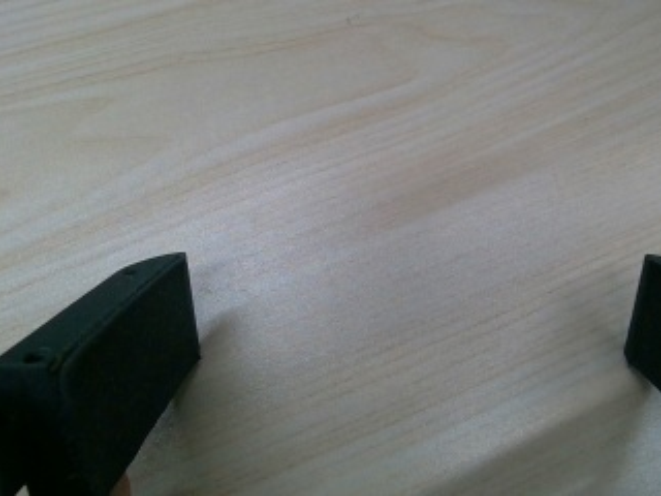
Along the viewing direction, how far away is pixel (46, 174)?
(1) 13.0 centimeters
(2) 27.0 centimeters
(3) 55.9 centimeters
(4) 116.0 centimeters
(1) 13.0 centimeters
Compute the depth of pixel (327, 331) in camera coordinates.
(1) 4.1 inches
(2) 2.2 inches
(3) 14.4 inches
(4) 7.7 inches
(1) 4.1 inches
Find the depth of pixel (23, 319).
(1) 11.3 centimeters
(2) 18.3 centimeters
(1) 11.3 centimeters
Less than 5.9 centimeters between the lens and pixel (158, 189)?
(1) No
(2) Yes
(1) No
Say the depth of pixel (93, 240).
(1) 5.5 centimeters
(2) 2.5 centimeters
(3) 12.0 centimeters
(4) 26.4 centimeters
(3) 12.0 centimeters
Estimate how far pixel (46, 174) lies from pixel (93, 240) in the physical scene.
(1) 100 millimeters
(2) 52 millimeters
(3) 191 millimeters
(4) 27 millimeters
(4) 27 millimeters
